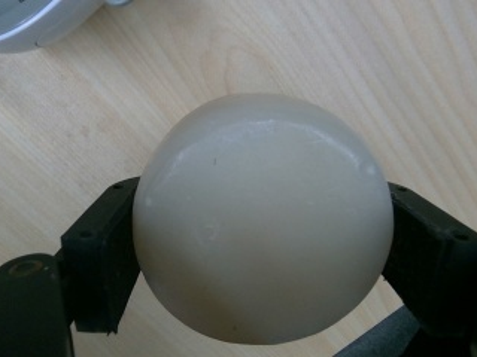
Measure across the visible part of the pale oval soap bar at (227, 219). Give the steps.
Actual span: about 6.3 cm
Endpoints: (133, 219), (392, 219)
Span in the image = 392 - 133 = 259 px
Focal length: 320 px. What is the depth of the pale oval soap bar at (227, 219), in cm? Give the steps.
Depth = focal length * actual span / span in the image = 320 * 6.3 / 259 = 7.8 cm
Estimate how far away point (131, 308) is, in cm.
21.1
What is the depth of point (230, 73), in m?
0.175
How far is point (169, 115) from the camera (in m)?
0.177
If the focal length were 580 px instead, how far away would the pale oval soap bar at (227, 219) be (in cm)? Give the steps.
Depth = focal length * actual span / span in the image = 580 * 6.3 / 259 = 14.1 cm
